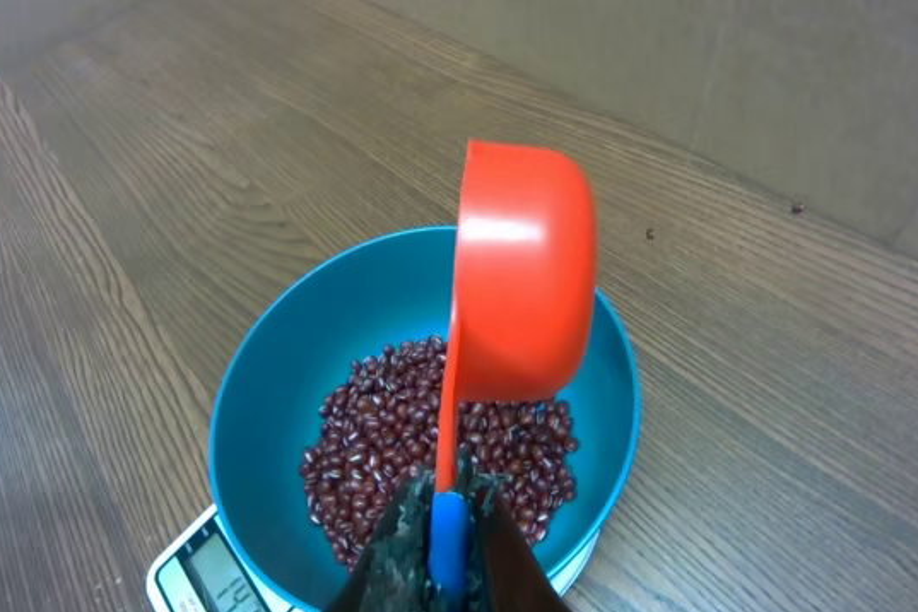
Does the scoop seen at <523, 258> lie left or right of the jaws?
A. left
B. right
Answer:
B.
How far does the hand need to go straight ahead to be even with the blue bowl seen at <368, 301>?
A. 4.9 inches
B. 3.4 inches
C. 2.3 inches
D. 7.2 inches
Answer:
D.
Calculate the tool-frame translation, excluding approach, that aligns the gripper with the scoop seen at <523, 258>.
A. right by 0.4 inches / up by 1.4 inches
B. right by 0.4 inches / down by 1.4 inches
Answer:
A.
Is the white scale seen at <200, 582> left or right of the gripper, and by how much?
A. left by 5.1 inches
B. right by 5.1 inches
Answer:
A.
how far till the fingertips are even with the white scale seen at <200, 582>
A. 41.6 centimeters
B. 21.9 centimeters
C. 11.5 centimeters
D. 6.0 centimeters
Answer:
C.
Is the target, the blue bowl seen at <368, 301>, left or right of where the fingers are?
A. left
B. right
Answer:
A.
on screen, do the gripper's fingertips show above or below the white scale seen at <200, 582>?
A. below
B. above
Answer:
B.
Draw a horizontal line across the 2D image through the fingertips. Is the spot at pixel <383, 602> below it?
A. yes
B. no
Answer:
A.
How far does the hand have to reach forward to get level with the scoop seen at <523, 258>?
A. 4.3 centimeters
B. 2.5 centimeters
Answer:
B.
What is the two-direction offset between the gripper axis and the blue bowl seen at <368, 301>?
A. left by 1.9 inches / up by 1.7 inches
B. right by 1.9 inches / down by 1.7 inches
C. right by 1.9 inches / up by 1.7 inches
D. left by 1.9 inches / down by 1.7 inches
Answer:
D.
